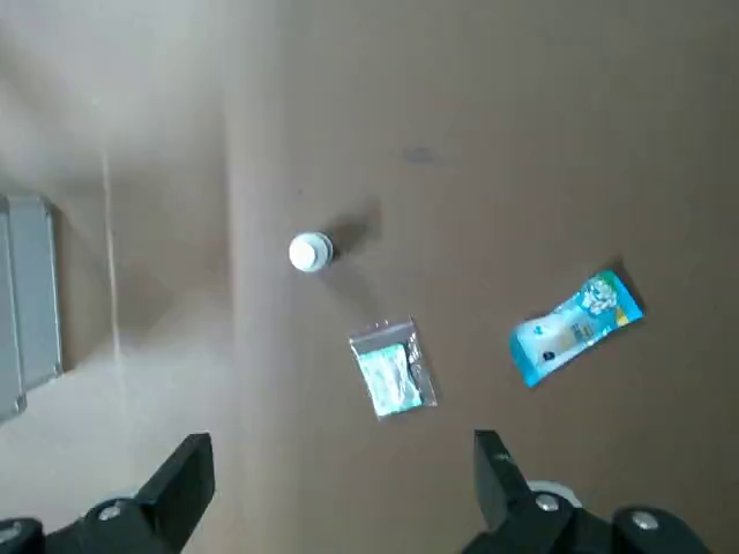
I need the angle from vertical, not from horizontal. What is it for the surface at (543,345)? 87 deg.
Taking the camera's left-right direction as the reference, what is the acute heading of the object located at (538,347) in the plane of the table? 36 deg.
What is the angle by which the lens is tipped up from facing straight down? 7 deg.
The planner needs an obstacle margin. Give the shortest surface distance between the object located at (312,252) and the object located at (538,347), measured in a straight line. 25.6 cm.
